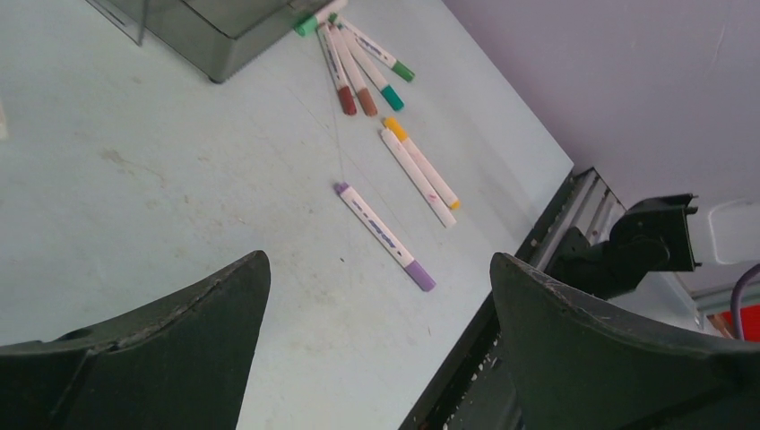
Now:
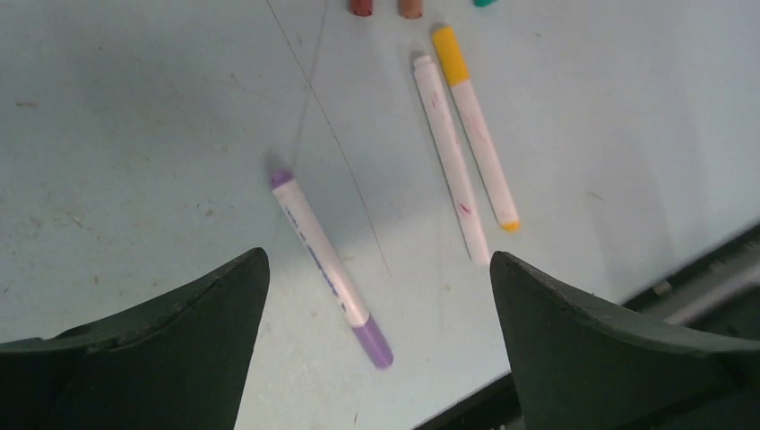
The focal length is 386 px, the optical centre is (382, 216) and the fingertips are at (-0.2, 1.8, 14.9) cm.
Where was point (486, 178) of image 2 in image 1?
[433, 183]
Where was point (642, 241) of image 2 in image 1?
[513, 215]
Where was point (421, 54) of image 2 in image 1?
[382, 129]
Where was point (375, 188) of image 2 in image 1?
[385, 192]
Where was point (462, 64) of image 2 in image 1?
[403, 131]
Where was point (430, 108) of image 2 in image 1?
[396, 151]
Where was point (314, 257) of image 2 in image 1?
[374, 226]
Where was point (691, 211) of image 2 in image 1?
[523, 197]
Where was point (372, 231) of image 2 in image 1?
[392, 214]
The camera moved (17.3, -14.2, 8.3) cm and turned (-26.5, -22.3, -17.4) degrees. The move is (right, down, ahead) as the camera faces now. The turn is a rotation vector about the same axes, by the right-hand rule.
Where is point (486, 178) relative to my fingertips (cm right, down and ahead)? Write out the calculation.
Same point in image 1: (433, 183)
Lens distortion: small
With the camera's turn undone = (433, 183) rotated by (26.5, 22.3, 17.4) degrees = (673, 11)
Shift in x = 673 - 486 = 187 px
Pixels from centre = 673 - 382 = 291 px
Depth = (focal length · move right - pixels from centre · move ahead) / shift = (386 · 17.3 - 291 · 8.3) / 187 = (6677.8 - 2415.3) / 187 = 4262.5 / 187 = 22.8 cm
Right of the camera = (x - centre x) · depth / focal length = (486 - 382) · 22.8 / 386 = 6.1 cm
Down from the camera = (y - centre y) · depth / focal length = (178 - 216) · 22.8 / 386 = -2.2 cm
From the fingertips = (right, down, depth) - fingertips = (6.1, -2.2, 22.8) - (-0.2, 1.8, 14.9) = (6.3, -4.0, 7.9) cm
Between the fingers? no
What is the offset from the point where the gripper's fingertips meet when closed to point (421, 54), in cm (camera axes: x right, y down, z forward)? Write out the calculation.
Same point in image 1: (382, 129)
Lens distortion: small
With the camera's turn undone = (382, 129) rotated by (26.5, 22.3, 17.4) degrees = (637, -88)
Shift in x = 637 - 421 = 216 px
Pixels from centre = 637 - 382 = 255 px
Depth = (focal length · move right - pixels from centre · move ahead) / shift = (386 · 17.3 - 255 · 8.3) / 216 = (6677.8 - 2116.5) / 216 = 4561.3 / 216 = 21.1 cm
Right of the camera = (x - centre x) · depth / focal length = (421 - 382) · 21.1 / 386 = 2.1 cm
Down from the camera = (y - centre y) · depth / focal length = (54 - 216) · 21.1 / 386 = -8.9 cm
From the fingertips = (right, down, depth) - fingertips = (2.1, -8.9, 21.1) - (-0.2, 1.8, 14.9) = (2.3, -10.7, 6.2) cm
Between the fingers? no
